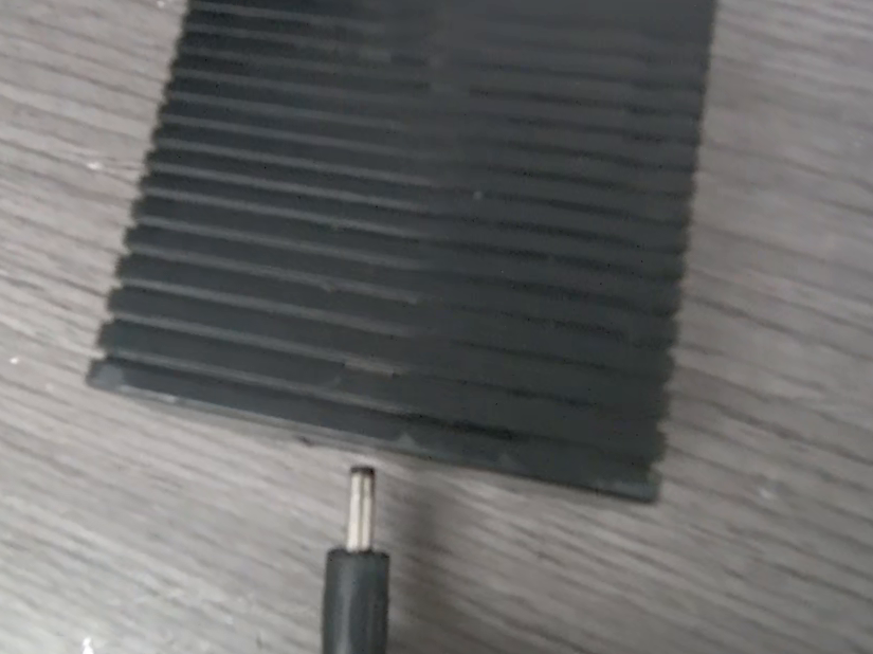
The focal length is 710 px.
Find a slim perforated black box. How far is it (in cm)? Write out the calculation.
Position in the image: (408, 240)
Endpoints: (180, 41), (702, 105)
Span in pixels = √((702 - 180)² + (105 - 41)²) = 526 px
True span ≈ 8.4 cm
Depth = focal length · true span / span in pixels = 710 · 8.4 / 526 = 11.3 cm
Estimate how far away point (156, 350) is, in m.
0.110
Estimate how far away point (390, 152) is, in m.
0.111
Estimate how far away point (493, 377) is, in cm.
10.2
